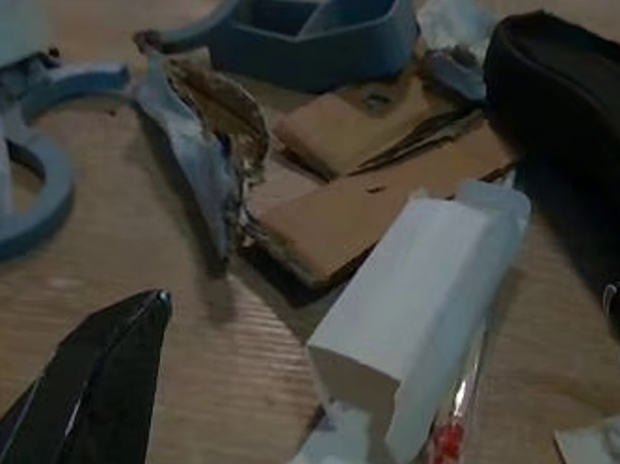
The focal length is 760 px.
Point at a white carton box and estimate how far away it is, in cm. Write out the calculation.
Pixel: (417, 286)
Edges: (338, 301), (460, 362)
Span in pixels = √((460 - 338)² + (362 - 301)²) = 136 px
True span ≈ 3.9 cm
Distance from the camera = focal length · true span / span in pixels = 760 · 3.9 / 136 = 21.8 cm
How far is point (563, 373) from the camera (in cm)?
23.6
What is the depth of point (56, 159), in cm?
28.7
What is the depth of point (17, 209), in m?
0.271
